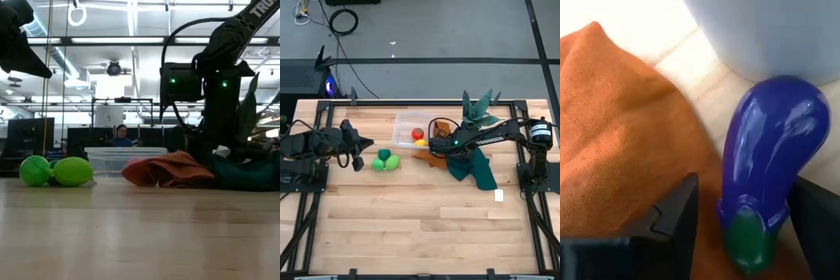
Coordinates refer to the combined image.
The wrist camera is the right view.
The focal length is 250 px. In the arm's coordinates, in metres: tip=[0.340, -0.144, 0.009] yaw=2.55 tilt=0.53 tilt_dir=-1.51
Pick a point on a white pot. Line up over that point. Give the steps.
White pot: at (796, 31)
Spot straight below the gripper: (740, 185)
Offset right in the picture: about 0.025 m
Offset up in the picture: about 0.046 m
Picture right, in the arm's axes = (cos(yaw), sin(yaw)) = (cos(2.55), sin(2.55)) = (-0.830, 0.558)
Picture up, in the arm's axes = (-sin(yaw), cos(yaw)) = (-0.558, -0.830)
Move = offset right * picture right + offset up * picture up = 0.025 * (-0.830, 0.558) + 0.046 * (-0.558, -0.830) = (-0.046, -0.024) m
New position = tip + move = (0.340, -0.144) + (-0.046, -0.024) = (0.294, -0.168) m
Length of the move = sqrt((-0.046)^2 + (-0.024)^2) = 0.052 m
Lined up before the move (within 0.02 m)? 0.052 >= 0.02, so no
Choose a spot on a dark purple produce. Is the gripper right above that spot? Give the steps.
Dark purple produce: at (775, 156)
Spot straight below the gripper: (740, 185)
Offset right in the picture: about 0.018 m
Offset up in the picture: about 0.013 m
Picture right, in the arm's axes = (cos(yaw), sin(yaw)) = (cos(2.55), sin(2.55)) = (-0.830, 0.558)
Picture up, in the arm's axes = (-sin(yaw), cos(yaw)) = (-0.558, -0.830)
Move = offset right * picture right + offset up * picture up = 0.018 * (-0.830, 0.558) + 0.013 * (-0.558, -0.830) = (-0.022, -0.001) m
New position = tip + move = (0.340, -0.144) + (-0.022, -0.001) = (0.318, -0.145) m
Length of the move = sqrt((-0.022)^2 + (-0.001)^2) = 0.022 m
Lined up (within 0.02 m)? 0.022 >= 0.02, so no
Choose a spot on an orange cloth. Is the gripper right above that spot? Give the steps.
Orange cloth: at (586, 140)
Spot straight below the gripper: (740, 185)
Offset right in the picture: about -0.050 m
Offset up in the picture: about 0.018 m
Picture right, in the arm's axes = (cos(yaw), sin(yaw)) = (cos(2.55), sin(2.55)) = (-0.830, 0.558)
Picture up, in the arm's axes = (-sin(yaw), cos(yaw)) = (-0.558, -0.830)
Move = offset right * picture right + offset up * picture up = -0.050 * (-0.830, 0.558) + 0.018 * (-0.558, -0.830) = (0.031, -0.043) m
New position = tip + move = (0.340, -0.144) + (0.031, -0.043) = (0.371, -0.187) m
Length of the move = sqrt(0.031^2 + (-0.043)^2) = 0.053 m
Lined up (within 0.02 m)? 0.053 >= 0.02, so no
